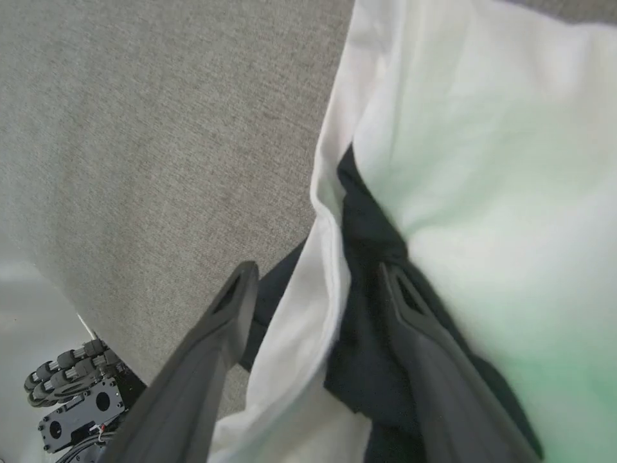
Estimate depth: the surface at (319,114).
[A] 61 mm
[B] 129 mm
Answer: B
Estimate depth: the surface at (258,237).
[A] 139 mm
[B] 49 mm
[C] 29 mm
[D] 82 mm
Answer: A
Estimate depth: the surface at (189,86).
[A] 153 mm
[B] 315 mm
[C] 219 mm
[D] 452 mm
Answer: A
Estimate depth: the surface at (35,142).
[A] 98 mm
[B] 201 mm
[C] 48 mm
Answer: B
Estimate depth: the surface at (108,288).
[A] 180 mm
[B] 293 mm
[C] 477 mm
[D] 111 mm
Answer: A
Estimate depth: the surface at (37,27).
[A] 381 mm
[B] 715 mm
[C] 203 mm
Answer: C
What is the distance between the surface at (35,142) and the surface at (189,86), measured point to point?
[A] 59 mm
[B] 12 mm
[C] 27 mm
[D] 128 mm
Answer: D
What is the distance between the camera and the surface at (249,163)?
[A] 140 mm
[B] 224 mm
Answer: A
